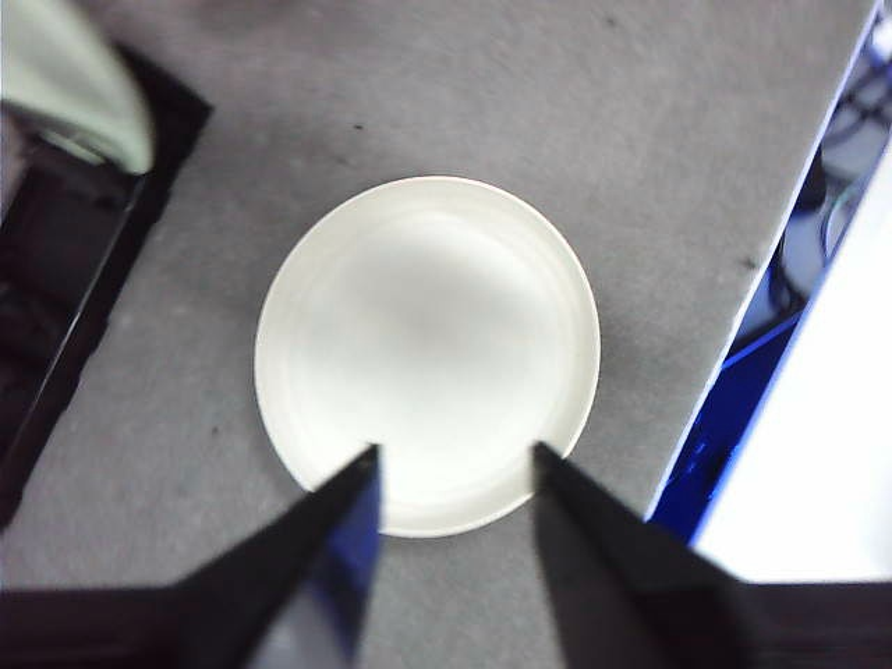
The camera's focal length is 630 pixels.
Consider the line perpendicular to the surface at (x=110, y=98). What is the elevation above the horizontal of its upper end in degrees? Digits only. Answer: 33
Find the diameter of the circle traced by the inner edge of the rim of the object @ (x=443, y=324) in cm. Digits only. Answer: 18.4
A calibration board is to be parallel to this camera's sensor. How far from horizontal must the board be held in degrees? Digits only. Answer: 19
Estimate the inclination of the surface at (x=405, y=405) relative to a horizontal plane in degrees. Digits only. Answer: 1
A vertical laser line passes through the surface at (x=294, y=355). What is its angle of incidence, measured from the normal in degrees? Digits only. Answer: 21
